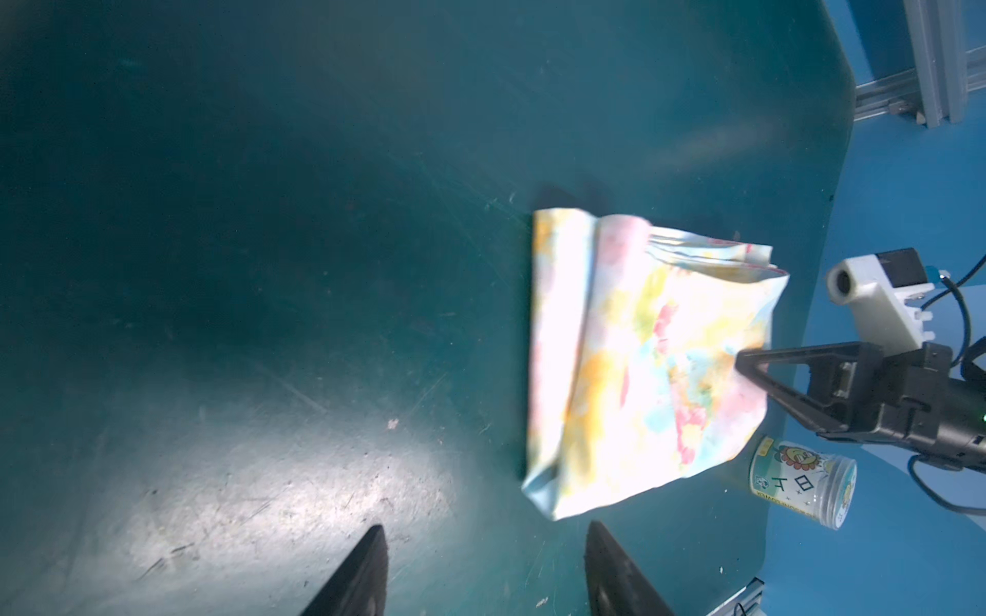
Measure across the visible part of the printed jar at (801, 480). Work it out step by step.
Physical size ≈ 7.4 cm
Edges: (791, 510), (812, 450)
Apparent size = √((812 - 791)² + (510 - 450)²) = 64 px
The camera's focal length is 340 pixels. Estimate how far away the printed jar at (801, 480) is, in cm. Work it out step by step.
Depth = focal length · physical size / apparent size = 340 · 7.4 / 64 = 39.3 cm
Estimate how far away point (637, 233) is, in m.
0.204
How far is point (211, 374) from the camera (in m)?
0.127
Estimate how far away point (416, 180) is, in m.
0.159
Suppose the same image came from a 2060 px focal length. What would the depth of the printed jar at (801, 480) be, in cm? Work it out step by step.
Depth = focal length · physical size / apparent size = 2060 · 7.4 / 64 = 238.2 cm
